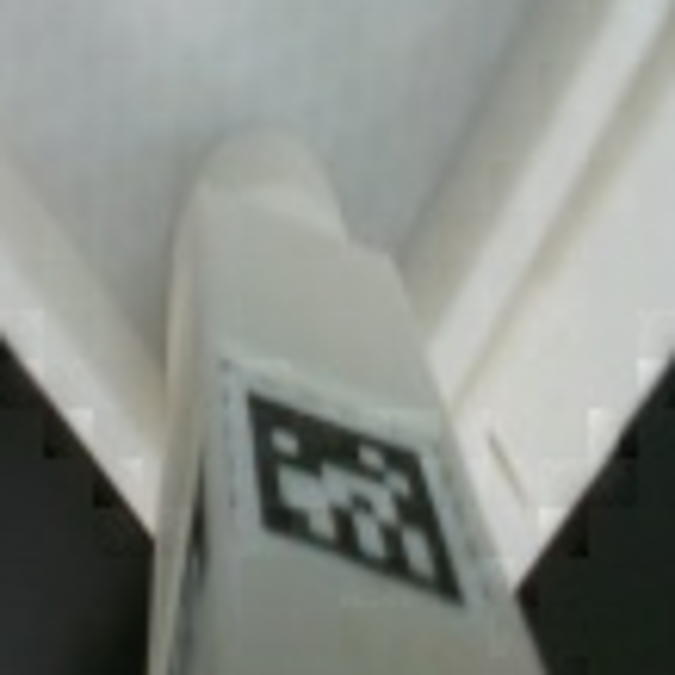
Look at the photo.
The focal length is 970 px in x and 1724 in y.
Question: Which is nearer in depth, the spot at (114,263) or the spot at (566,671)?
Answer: The spot at (114,263) sits closer.

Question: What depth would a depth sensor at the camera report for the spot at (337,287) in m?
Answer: It's about 0.133 metres away.

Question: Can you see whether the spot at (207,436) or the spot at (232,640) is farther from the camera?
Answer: The spot at (207,436) lies farther out.

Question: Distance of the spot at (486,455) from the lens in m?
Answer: That's 0.167 metres.

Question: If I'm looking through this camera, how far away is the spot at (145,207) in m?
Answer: Close to 0.177 metres.

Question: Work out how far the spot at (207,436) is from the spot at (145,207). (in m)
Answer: My estimate is 0.085 metres.

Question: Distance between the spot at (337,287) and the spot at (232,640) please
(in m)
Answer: About 0.059 metres, straight-line.

